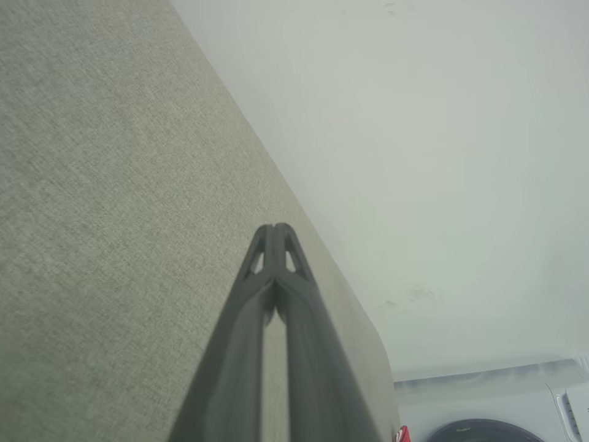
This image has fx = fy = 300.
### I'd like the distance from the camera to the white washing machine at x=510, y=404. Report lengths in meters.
1.047

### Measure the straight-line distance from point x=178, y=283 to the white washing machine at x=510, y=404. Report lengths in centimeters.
132.5

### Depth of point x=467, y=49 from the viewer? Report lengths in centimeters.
52.1

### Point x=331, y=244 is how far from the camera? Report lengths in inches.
32.2

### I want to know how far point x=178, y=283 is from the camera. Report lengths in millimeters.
207

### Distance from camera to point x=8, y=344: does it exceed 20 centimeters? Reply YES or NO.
NO

